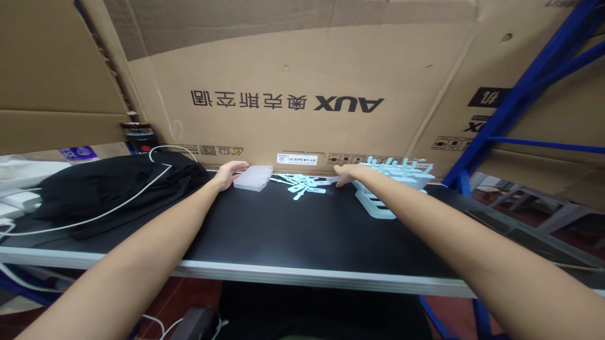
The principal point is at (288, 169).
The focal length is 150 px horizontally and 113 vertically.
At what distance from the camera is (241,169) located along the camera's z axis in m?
0.525

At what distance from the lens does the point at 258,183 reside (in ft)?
1.398

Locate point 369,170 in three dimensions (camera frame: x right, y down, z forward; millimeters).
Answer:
(181, 3, 337)

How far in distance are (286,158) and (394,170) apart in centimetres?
34.4

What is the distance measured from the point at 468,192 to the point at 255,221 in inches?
28.33

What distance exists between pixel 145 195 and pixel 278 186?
32.6cm

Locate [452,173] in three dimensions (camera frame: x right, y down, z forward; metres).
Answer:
(0.586, 0.019, 0.543)

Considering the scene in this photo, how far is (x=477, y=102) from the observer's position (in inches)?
16.67

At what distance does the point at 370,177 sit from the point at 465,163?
478 mm

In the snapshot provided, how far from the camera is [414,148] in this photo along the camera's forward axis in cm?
50.3

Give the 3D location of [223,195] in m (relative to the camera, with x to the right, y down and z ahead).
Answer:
(-0.178, 0.091, 0.408)

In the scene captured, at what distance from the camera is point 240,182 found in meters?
0.437

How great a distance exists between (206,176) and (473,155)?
0.883 m

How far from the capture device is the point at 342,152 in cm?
52.5

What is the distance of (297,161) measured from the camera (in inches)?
21.36

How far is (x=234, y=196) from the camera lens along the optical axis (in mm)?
405

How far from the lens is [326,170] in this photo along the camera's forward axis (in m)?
0.559
